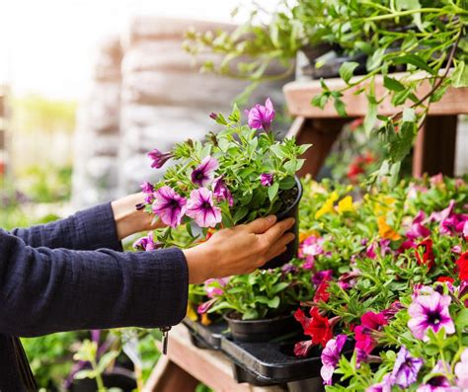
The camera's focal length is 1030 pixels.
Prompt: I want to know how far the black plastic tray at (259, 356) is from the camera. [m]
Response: Approximately 1.556 m.

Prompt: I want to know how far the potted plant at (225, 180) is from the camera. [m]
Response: Approximately 1.460 m.

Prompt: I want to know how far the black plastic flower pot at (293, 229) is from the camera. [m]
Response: Approximately 1.560 m.

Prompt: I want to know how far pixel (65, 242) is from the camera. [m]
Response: Approximately 1.749 m.

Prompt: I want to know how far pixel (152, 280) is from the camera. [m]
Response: Approximately 1.423 m.

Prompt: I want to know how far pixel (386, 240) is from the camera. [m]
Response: Approximately 1.699 m.

